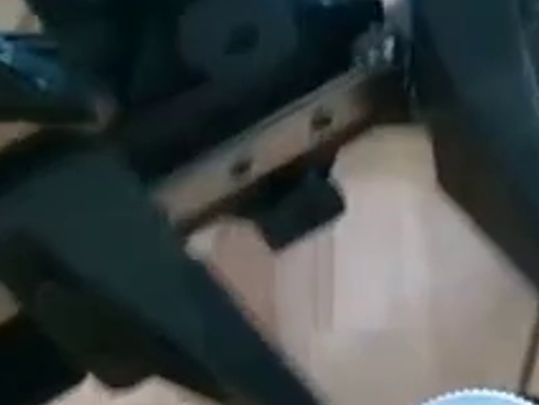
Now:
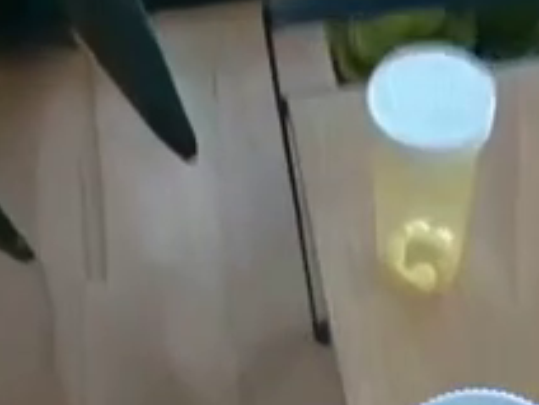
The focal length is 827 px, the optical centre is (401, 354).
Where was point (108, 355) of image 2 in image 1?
[326, 395]
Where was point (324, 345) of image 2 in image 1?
out of view
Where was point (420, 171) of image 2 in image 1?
out of view
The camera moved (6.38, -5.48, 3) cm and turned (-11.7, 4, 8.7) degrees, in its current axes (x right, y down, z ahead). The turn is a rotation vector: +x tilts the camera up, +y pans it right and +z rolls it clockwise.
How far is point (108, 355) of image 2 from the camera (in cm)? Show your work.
In image 1: (326, 395)
Lens distortion: small
Corrected for the turn = (326, 395) rotated by (11.7, -4, -8.7) degrees = (261, 241)
Disparity in x = 261 - 108 = 153 px
Pixels from centre = 261 - 401 = -140 px
Depth = (focal length * move right - pixels from centre * move ahead) / disparity = (827 * 6.38 - (-140) * 3) / 153 = (5276.26 - (-420)) / 153 = 5696.26 / 153 = 37.2 cm
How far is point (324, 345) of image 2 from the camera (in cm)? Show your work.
In image 1: out of view, so can't triangulate
Estimated depth: about 37.1 cm
